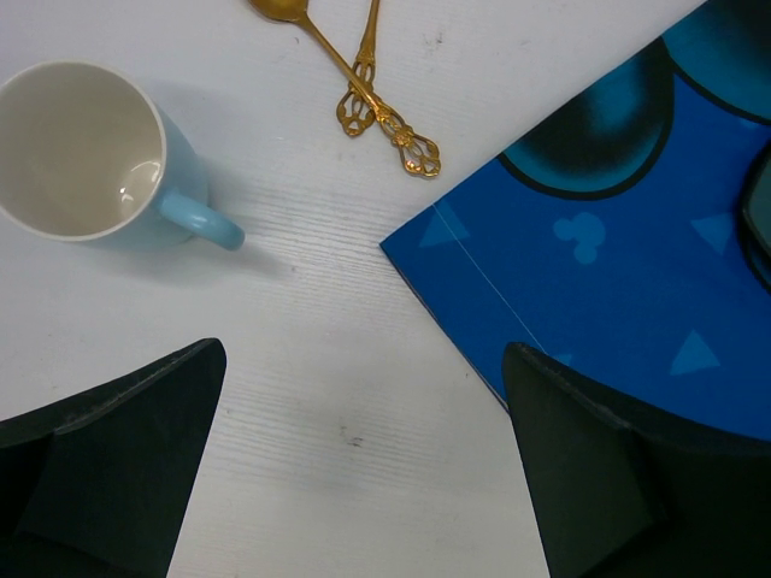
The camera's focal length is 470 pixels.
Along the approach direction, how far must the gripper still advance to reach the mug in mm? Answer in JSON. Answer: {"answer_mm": 148}
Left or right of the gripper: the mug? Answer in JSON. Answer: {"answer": "left"}
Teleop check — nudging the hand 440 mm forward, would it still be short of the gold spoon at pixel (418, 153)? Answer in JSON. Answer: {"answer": false}
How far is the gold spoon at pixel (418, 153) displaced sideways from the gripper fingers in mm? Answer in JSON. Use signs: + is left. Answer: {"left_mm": -30}
